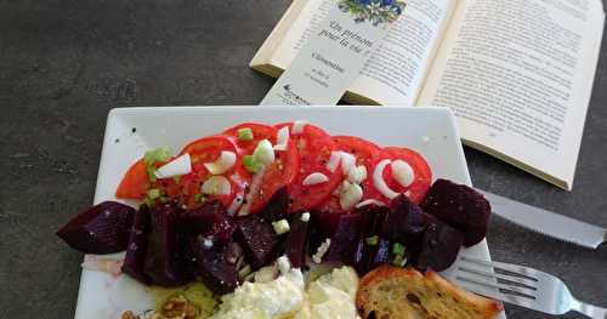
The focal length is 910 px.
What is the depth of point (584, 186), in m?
0.650
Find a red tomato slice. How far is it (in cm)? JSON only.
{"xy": [274, 169], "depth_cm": 54.7}
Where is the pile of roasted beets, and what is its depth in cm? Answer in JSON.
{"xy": [257, 241], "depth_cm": 52.6}
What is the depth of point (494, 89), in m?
0.676
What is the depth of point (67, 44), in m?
0.702
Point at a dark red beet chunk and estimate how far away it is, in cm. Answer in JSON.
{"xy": [166, 249], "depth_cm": 50.9}
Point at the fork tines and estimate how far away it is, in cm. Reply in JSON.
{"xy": [498, 280], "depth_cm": 53.7}
